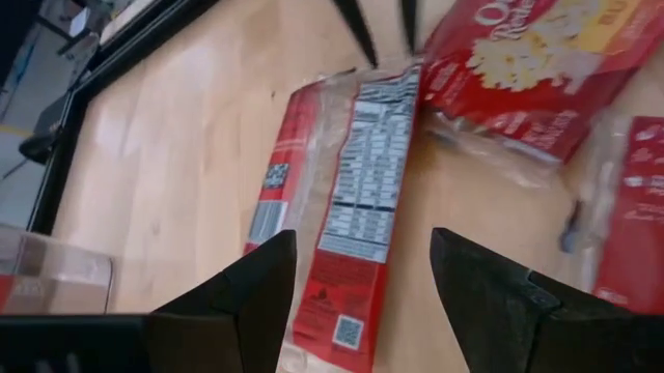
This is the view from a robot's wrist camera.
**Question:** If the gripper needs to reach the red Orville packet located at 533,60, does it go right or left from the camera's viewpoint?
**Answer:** right

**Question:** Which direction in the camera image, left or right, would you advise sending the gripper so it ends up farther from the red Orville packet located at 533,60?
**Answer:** left

